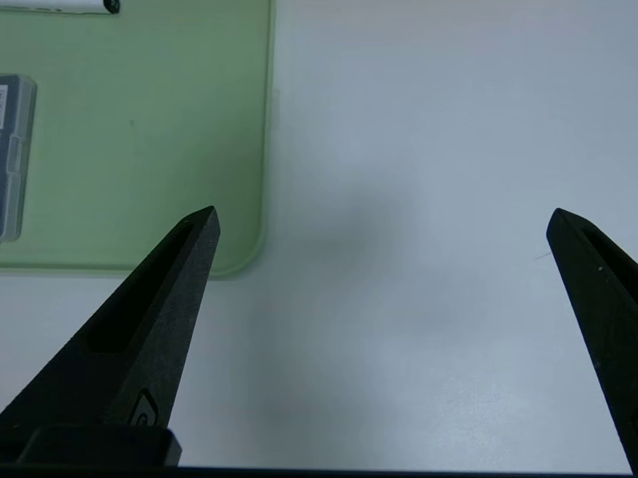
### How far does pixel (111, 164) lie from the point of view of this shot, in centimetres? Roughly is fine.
33 centimetres

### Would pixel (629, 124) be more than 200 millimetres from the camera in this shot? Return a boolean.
True

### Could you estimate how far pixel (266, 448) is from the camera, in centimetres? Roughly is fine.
29 centimetres

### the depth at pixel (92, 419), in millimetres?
62 millimetres

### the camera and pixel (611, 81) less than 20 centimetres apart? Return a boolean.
False

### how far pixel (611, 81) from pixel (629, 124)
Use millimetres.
34 millimetres

